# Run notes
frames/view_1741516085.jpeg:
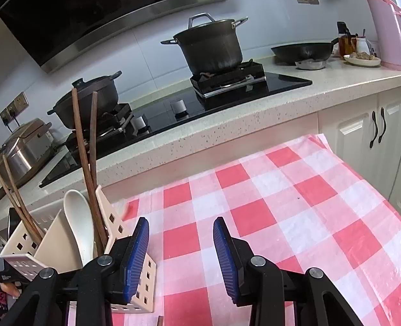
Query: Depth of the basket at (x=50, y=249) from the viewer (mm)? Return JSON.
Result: {"value_mm": 148}
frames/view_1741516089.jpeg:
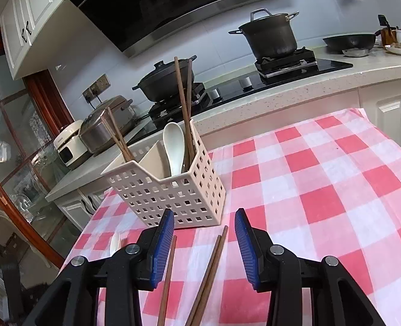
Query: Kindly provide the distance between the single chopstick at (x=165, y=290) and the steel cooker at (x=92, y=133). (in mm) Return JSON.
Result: {"value_mm": 811}
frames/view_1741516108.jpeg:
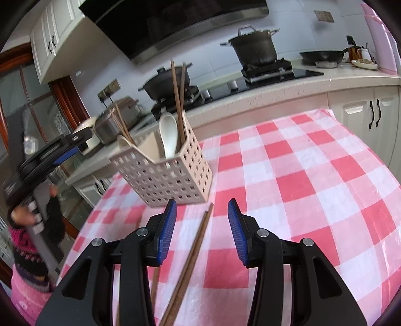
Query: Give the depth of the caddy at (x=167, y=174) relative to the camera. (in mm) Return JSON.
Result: {"value_mm": 242}
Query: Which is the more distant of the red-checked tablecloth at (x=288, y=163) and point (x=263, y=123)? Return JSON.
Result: {"value": "point (x=263, y=123)"}
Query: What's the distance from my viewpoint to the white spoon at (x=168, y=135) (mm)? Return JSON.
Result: {"value_mm": 267}
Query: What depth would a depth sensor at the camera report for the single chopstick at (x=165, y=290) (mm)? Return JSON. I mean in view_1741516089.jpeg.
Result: {"value_mm": 209}
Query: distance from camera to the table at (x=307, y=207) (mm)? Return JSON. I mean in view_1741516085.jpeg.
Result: {"value_mm": 254}
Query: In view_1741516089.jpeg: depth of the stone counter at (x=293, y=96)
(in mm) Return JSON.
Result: {"value_mm": 382}
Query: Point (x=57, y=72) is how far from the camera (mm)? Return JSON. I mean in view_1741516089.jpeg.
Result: {"value_mm": 1005}
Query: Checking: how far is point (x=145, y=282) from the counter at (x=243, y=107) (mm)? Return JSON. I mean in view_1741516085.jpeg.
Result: {"value_mm": 359}
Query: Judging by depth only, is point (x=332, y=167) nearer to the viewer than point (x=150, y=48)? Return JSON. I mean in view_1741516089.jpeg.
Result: {"value": true}
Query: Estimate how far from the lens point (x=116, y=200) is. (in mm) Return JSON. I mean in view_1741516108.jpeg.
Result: {"value_mm": 424}
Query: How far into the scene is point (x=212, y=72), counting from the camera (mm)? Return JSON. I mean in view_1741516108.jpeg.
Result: {"value_mm": 853}
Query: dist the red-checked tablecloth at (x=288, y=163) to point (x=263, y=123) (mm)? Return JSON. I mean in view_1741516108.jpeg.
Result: {"value_mm": 205}
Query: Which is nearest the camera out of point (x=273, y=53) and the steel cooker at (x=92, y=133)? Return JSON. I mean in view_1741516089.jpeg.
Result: {"value": "point (x=273, y=53)"}
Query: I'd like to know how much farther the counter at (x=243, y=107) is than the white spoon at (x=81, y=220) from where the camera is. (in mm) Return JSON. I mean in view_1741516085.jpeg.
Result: {"value_mm": 221}
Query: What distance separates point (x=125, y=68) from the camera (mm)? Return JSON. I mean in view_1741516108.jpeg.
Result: {"value_mm": 868}
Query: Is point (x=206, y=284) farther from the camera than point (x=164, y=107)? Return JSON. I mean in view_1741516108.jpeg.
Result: {"value": false}
